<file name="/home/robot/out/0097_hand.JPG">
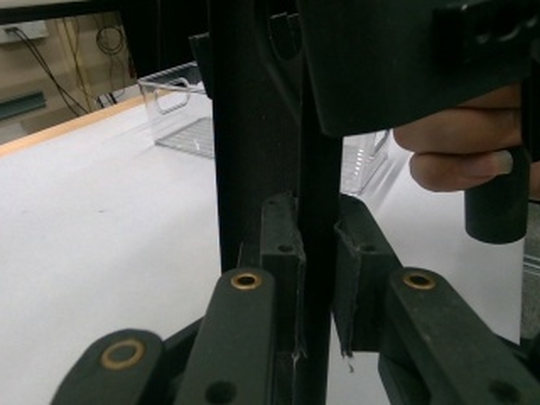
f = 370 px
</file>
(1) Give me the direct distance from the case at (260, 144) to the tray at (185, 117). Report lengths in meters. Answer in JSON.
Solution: {"result_m": 0.282}
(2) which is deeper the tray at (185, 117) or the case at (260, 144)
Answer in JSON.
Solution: {"result": "tray"}
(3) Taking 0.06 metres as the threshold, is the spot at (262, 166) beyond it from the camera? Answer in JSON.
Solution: {"result": true}
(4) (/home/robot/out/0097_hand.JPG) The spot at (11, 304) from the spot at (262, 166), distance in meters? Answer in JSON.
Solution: {"result_m": 0.202}
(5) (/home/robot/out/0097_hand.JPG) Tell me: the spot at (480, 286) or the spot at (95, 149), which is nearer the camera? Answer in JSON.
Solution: {"result": "spot at (480, 286)"}
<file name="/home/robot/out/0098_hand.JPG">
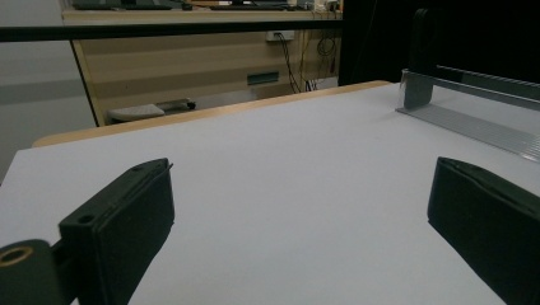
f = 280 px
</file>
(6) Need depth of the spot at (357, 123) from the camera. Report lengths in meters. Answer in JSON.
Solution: {"result_m": 0.446}
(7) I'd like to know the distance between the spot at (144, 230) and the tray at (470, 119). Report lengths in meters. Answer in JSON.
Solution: {"result_m": 0.464}
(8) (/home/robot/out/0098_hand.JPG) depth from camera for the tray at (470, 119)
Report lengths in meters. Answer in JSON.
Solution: {"result_m": 0.399}
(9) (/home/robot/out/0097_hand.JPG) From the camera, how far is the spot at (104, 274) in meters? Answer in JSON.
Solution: {"result_m": 0.247}
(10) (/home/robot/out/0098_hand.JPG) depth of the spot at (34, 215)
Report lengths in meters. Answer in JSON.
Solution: {"result_m": 0.248}
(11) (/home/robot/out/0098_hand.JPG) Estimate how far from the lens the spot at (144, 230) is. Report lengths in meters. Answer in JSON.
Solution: {"result_m": 0.074}
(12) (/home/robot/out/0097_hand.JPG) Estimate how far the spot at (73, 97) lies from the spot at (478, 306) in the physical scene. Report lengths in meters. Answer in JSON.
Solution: {"result_m": 1.673}
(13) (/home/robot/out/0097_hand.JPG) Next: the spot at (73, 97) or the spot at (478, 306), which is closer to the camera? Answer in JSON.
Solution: {"result": "spot at (478, 306)"}
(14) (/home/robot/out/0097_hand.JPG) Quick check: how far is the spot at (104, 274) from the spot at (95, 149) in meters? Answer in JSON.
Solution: {"result_m": 0.221}
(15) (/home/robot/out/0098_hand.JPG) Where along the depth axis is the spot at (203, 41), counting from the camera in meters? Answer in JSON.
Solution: {"result_m": 1.395}
